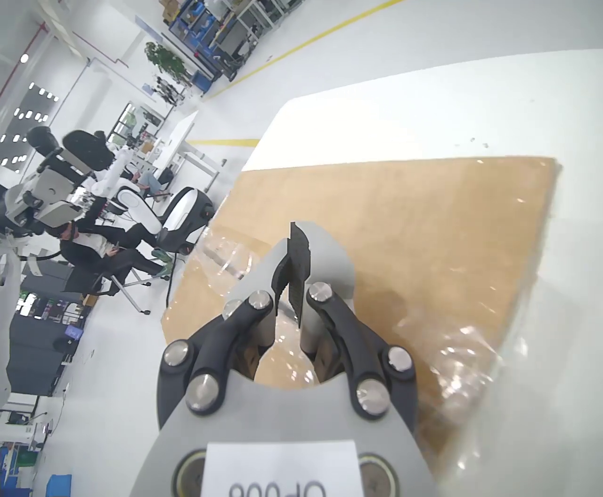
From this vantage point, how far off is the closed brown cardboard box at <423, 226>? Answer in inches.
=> Approximately 4.6 inches.
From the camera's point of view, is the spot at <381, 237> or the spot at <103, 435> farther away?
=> The spot at <103, 435> is further.
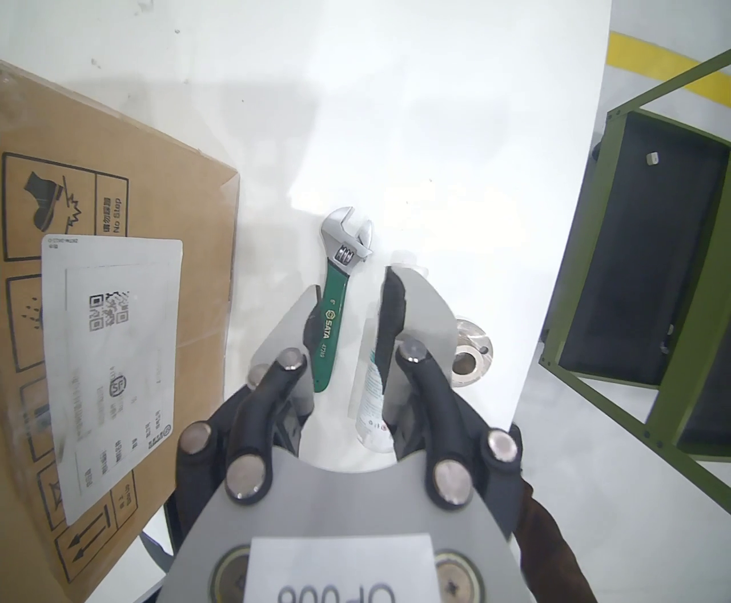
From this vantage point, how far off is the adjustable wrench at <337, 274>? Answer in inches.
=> Approximately 8.4 inches.
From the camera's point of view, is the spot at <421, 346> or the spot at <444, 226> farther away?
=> The spot at <444, 226> is further.
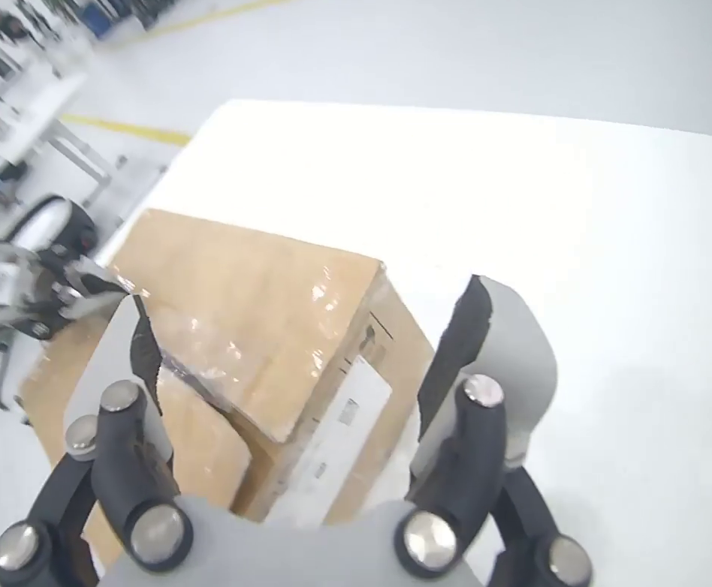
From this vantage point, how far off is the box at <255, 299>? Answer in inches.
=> Approximately 9.4 inches.
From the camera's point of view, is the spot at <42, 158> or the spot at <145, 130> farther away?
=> The spot at <42, 158> is further.
